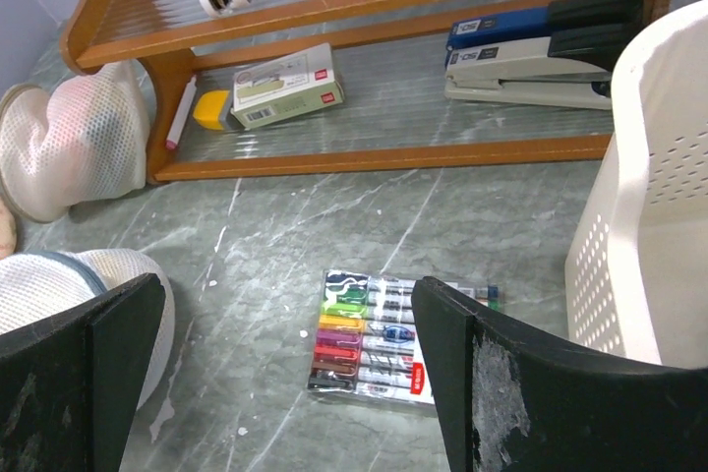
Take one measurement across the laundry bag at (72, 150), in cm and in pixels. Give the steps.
Physical size ≈ 12.3 cm
Endpoints: (58, 87), (84, 201)
Size in the image = √((84 - 58)² + (201 - 87)²) = 117 px
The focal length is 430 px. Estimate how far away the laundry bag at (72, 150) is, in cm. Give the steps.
Distance = focal length · physical size / size in the image = 430 · 12.3 / 117 = 45.2 cm
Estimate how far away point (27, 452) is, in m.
0.077
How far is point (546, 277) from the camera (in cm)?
32.7
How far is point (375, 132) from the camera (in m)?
0.438
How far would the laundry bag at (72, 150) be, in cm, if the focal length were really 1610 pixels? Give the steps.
Distance = focal length · physical size / size in the image = 1610 · 12.3 / 117 = 169.3 cm
